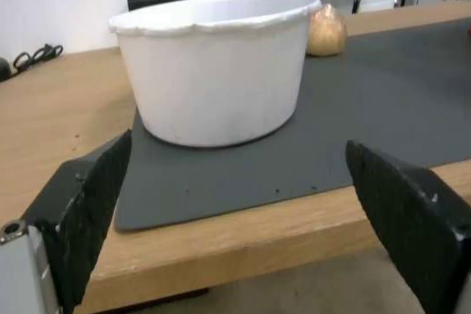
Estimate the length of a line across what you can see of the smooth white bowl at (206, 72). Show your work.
Physical size ≈ 17.1 cm
Edge pixels: (131, 85), (304, 56)
Size in the image = √((304 − 131)² + (85 − 56)²) = 175 px
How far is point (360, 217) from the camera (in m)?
0.19
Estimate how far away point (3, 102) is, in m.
0.45
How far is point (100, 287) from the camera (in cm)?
17.8
